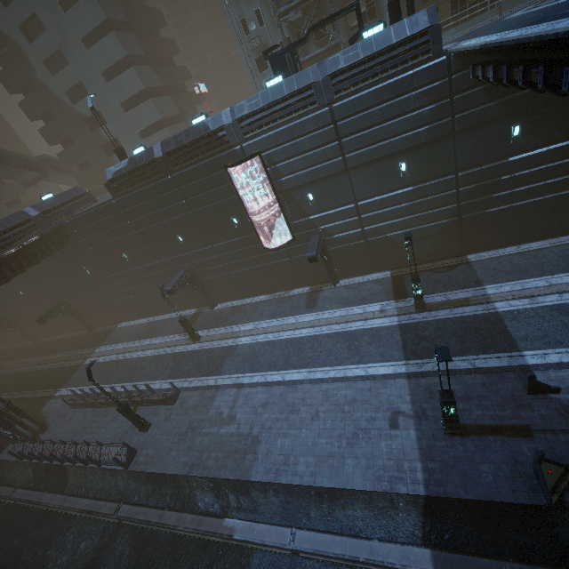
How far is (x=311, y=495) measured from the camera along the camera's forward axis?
40.0ft

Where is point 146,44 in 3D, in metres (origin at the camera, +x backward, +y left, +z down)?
(-31.94, 15.52, -26.90)

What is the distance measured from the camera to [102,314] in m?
32.9

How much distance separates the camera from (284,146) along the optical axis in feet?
58.7

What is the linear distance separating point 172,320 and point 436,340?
2361 centimetres

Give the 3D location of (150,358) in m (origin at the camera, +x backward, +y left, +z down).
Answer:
(-24.64, 11.59, 6.43)

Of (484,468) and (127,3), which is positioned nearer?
(484,468)

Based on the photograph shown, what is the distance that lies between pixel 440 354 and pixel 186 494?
14476 mm

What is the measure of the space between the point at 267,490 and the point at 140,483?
8138 millimetres

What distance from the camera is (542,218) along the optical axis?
1761 centimetres

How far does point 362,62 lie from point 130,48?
27890 mm

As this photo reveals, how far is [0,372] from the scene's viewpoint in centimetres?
3500

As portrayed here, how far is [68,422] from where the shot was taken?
2184 centimetres

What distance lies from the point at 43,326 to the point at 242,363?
33483 millimetres

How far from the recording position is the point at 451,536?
32.8ft

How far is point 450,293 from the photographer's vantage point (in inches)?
695

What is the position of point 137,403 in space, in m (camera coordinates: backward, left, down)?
(-20.06, 10.38, 8.37)

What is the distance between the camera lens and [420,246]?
20281 mm

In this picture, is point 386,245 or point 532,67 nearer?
point 532,67

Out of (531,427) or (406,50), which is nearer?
(531,427)

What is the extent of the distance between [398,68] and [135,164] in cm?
1835

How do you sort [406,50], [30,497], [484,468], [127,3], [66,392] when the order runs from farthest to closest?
[127,3]
[66,392]
[30,497]
[406,50]
[484,468]

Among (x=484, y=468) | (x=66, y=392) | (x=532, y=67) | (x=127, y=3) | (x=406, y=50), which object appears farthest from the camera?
(x=127, y=3)
